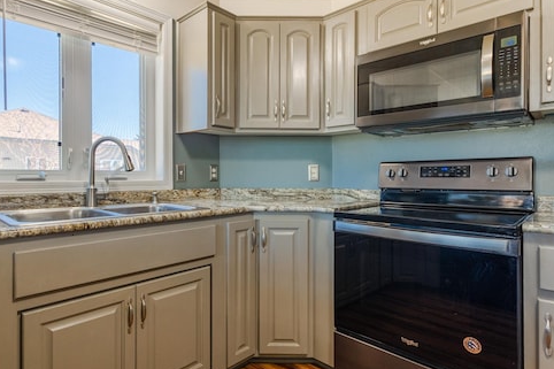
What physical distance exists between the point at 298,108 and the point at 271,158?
1.46ft

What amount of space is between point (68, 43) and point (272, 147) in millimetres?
1391

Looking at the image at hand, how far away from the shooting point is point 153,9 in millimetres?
2159

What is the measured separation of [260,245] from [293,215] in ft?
0.81

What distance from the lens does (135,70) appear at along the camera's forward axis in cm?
218

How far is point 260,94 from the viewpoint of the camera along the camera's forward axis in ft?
7.45

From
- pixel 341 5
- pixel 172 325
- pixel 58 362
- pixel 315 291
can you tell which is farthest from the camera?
pixel 341 5

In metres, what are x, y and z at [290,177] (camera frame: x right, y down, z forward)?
(0.09, -0.05, 2.56)

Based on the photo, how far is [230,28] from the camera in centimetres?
221

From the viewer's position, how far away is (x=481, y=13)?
166 cm

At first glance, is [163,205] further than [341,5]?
No

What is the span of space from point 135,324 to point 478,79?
184cm

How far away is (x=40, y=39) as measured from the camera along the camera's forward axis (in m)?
1.74

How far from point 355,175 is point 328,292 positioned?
2.93ft

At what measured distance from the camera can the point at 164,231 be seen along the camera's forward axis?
1.52 meters

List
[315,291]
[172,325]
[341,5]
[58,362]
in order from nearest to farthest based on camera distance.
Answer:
[58,362] → [172,325] → [315,291] → [341,5]

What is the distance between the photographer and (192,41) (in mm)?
2200

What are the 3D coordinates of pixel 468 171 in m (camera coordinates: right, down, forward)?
(1.01, -0.07, 1.90)

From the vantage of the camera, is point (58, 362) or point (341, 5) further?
point (341, 5)

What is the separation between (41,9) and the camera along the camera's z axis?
171 centimetres

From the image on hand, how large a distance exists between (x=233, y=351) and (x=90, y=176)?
3.87 feet

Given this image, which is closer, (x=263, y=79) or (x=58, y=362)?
(x=58, y=362)

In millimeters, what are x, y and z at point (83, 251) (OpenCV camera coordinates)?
(-703, 241, 1261)
